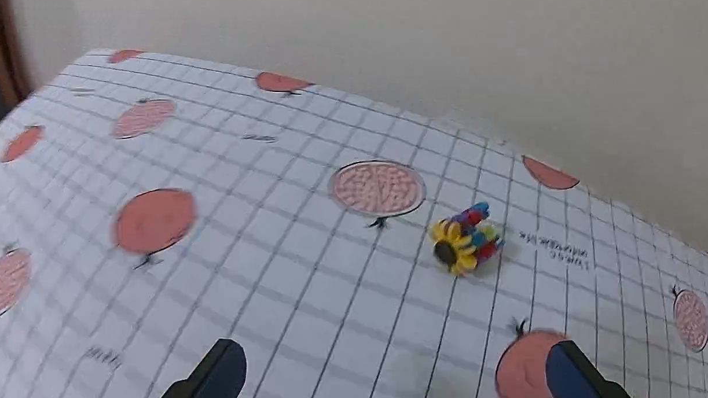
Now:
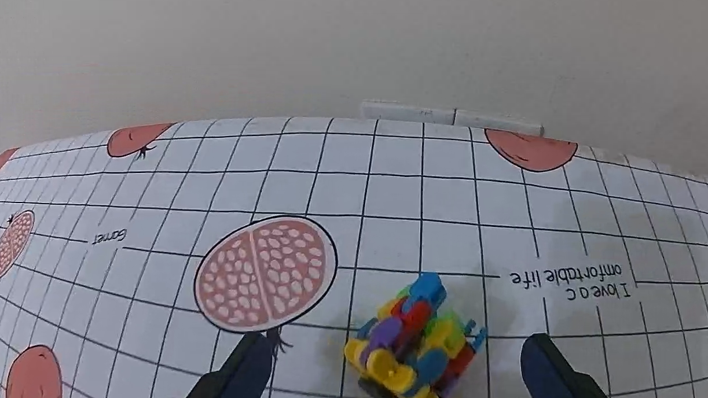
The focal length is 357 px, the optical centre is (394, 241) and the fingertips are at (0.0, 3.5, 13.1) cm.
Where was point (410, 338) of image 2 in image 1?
[471, 223]
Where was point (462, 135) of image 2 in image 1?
[508, 154]
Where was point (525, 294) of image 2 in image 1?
[526, 244]
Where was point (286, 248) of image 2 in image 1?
[395, 180]
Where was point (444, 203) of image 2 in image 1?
[490, 186]
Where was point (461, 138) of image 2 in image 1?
[507, 155]
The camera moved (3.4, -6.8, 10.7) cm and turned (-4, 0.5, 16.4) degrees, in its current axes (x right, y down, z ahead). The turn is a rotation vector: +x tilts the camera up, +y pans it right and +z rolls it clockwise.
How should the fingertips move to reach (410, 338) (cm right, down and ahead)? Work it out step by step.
Same point in image 1: (471, 223)
Lens distortion: small
Without the rotation = (471, 223) rotated by (4, -0.5, -16.4) degrees = (457, 178)
Disparity in y = 178 - 338 = -160 px
Pixels from centre = 178 - 241 = -63 px
Depth = (focal length * move down - pixels from centre * move ahead) / disparity = (357 * (-6.8) - (-63) * 10.7) / (-160) = (-2427.6 - (-674.1)) / (-160) = -1753.5 / (-160) = 11.0 cm
Right of the camera = (x - centre x) * depth / focal length = (410 - 394) * 11.0 / 357 = 0.5 cm
Down from the camera = (y - centre y) * depth / focal length = (338 - 241) * 11.0 / 357 = 3.0 cm
Offset = (right, down, depth) - fingertips = (0.5, 3.0, 11.0) - (0.0, 3.5, 13.1) = (0.5, -0.5, -2.1) cm
If I closed now, would that point be between the fingertips? yes
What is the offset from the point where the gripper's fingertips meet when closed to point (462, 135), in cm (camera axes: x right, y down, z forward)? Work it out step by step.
Same point in image 1: (508, 154)
Lens distortion: too large to triangulate
Depth: about 20.9 cm
Right of the camera: about 4.2 cm
Down from the camera: about -6.5 cm
Offset = (right, down, depth) - fingertips = (4.2, -6.5, 20.9) - (0.0, 3.5, 13.1) = (4.2, -10.0, 7.8) cm
If I closed now, would that point be between the fingertips? no
